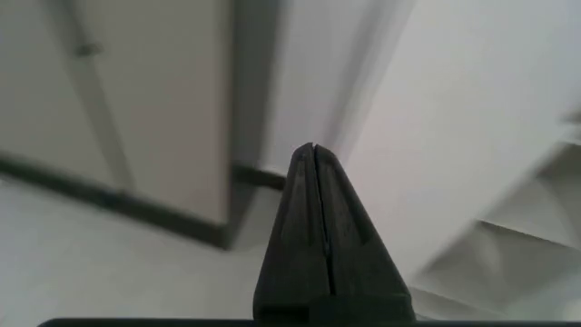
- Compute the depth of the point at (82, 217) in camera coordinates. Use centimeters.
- approximately 82.9cm
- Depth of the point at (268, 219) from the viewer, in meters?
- approximately 0.925m
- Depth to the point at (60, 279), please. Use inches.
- approximately 28.8in
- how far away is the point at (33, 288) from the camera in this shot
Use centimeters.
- approximately 70.9cm
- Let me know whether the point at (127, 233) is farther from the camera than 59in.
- no
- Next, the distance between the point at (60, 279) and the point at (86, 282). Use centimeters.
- approximately 6.5cm
